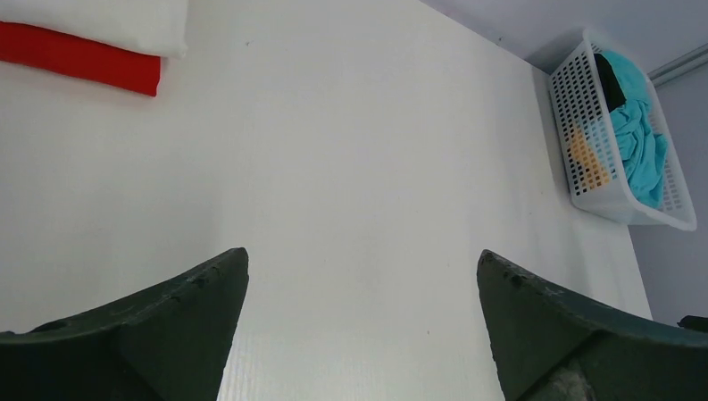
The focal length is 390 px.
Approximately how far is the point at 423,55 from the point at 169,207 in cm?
40.5

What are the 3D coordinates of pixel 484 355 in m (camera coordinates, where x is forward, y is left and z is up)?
(0.424, -0.147, -0.175)

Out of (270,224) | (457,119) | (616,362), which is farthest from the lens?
(457,119)

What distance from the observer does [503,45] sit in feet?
2.333

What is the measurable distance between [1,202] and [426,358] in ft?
1.206

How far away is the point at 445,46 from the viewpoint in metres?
0.583

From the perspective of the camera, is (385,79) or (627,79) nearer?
(385,79)

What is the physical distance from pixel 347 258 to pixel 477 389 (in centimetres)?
20.4

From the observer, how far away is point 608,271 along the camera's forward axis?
24.45 inches

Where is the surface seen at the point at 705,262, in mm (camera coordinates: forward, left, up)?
(687, -656, -115)

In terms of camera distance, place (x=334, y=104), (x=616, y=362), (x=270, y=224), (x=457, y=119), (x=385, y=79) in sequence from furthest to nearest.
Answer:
(x=457, y=119) → (x=385, y=79) → (x=334, y=104) → (x=270, y=224) → (x=616, y=362)

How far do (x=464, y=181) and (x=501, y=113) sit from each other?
17.5 centimetres

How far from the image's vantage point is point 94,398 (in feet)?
0.220

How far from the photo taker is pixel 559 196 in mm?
614

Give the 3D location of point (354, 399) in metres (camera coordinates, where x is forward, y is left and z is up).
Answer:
(0.332, 0.000, -0.175)

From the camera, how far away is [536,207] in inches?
22.45

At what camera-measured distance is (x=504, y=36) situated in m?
0.693

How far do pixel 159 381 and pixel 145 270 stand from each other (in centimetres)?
22.6

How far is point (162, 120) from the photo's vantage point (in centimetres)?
32.7

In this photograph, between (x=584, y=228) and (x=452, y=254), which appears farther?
(x=584, y=228)

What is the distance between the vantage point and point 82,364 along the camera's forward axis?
6.4 centimetres

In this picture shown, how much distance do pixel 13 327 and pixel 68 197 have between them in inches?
3.48

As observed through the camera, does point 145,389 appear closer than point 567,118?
Yes
